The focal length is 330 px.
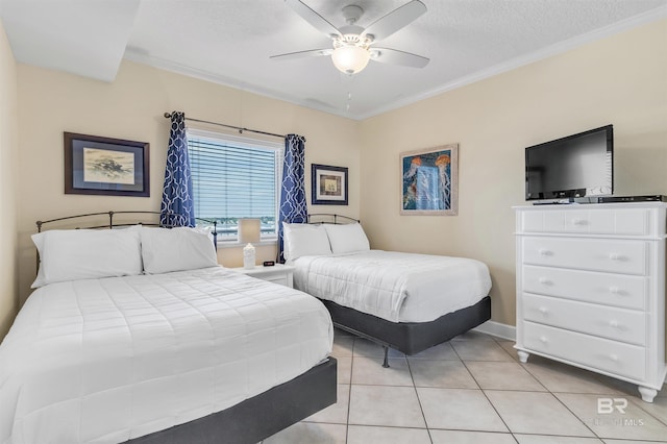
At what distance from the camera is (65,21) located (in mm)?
2053

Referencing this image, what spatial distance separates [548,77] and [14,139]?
4434 millimetres

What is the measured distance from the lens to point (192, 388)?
1293 mm

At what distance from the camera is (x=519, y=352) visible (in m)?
2.74

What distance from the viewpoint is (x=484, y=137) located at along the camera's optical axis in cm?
349

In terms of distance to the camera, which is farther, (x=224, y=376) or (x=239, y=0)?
(x=239, y=0)

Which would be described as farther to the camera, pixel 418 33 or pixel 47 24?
pixel 418 33

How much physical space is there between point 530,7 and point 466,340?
290cm

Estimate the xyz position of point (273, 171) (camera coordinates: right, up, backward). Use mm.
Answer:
(-760, 641, -4129)

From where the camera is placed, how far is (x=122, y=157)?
9.78 ft

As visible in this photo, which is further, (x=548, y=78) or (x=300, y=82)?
(x=300, y=82)

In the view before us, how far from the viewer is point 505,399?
2.18 meters

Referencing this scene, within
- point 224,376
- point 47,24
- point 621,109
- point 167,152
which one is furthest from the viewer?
point 167,152

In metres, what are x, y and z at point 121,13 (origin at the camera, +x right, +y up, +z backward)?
(-1.31, 1.29, -2.01)

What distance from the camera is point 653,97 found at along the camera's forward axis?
2.46 meters

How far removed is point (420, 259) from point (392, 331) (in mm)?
1065

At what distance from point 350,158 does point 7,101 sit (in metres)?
3.64

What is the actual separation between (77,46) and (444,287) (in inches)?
130

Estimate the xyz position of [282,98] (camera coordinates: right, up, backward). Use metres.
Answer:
(-0.63, 1.54, -4.07)

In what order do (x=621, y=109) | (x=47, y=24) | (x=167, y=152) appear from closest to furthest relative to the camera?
1. (x=47, y=24)
2. (x=621, y=109)
3. (x=167, y=152)

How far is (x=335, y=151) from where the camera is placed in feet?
15.4

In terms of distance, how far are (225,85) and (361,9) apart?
193 cm

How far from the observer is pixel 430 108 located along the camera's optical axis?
13.1 feet
